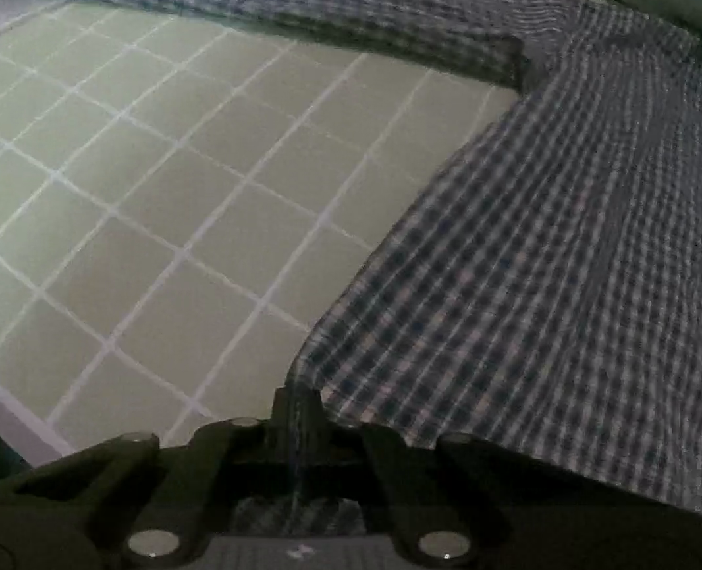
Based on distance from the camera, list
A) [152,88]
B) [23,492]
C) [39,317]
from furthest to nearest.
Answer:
[152,88], [39,317], [23,492]

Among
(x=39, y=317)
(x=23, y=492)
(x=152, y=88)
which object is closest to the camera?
(x=23, y=492)

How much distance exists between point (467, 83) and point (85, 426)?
0.281 meters

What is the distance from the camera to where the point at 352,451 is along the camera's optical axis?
0.095 meters

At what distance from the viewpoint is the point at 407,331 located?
182mm

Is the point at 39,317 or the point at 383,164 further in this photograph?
the point at 383,164

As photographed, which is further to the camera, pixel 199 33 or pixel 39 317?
pixel 199 33

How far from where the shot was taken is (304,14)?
0.264 metres

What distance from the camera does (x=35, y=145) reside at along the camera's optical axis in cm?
20.1

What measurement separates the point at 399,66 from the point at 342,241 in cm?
13.5

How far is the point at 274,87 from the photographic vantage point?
0.825 ft

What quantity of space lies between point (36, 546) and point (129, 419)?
12.7cm

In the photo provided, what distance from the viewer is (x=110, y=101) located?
22.3 cm

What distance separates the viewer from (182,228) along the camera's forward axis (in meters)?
0.205

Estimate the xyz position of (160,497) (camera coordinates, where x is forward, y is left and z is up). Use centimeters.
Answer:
(6.4, 2.8, -3.2)

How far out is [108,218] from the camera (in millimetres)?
198

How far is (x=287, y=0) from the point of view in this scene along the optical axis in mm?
271

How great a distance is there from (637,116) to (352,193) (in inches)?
9.51

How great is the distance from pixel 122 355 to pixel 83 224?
6.5cm

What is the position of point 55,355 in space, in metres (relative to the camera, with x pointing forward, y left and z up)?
(0.169, 0.117, -0.029)

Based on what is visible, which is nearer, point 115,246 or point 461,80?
point 115,246

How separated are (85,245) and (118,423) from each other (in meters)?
0.080

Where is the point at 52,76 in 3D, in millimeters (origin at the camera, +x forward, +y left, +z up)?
(222, 166, 119)
